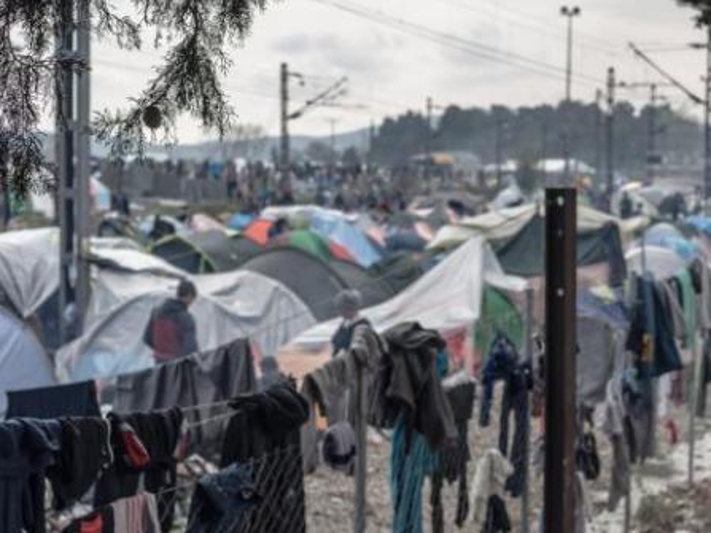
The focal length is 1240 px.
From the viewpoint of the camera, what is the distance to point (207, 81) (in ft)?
12.3

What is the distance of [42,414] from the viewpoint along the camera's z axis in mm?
8817

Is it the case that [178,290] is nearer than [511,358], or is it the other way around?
[511,358]

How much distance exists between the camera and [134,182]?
55.1 meters

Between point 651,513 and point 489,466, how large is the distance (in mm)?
3718

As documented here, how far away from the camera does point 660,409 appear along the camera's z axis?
12826 millimetres

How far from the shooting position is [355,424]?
5.09 metres

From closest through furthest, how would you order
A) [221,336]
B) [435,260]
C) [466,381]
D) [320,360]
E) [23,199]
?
1. [23,199]
2. [466,381]
3. [320,360]
4. [221,336]
5. [435,260]

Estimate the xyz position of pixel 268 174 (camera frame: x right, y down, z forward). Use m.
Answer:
(-3.76, -4.02, 54.81)

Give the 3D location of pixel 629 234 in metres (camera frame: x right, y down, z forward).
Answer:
(6.49, -0.76, 28.98)

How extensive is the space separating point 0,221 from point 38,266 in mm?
11605

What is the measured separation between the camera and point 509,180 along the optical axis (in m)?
72.8

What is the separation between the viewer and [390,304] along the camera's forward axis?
15.9 m

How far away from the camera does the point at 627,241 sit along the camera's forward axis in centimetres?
2874

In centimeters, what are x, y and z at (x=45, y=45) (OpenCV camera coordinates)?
(-87, -63, 363)

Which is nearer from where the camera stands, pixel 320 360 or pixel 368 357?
pixel 368 357

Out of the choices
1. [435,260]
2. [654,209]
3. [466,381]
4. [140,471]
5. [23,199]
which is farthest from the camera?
[654,209]

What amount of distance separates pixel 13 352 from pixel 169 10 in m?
10.2

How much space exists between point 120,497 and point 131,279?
11.6 meters

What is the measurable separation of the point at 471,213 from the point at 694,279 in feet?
91.5

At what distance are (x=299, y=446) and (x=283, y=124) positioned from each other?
127 ft

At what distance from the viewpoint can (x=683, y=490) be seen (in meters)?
11.5

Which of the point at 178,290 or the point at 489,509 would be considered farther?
the point at 178,290
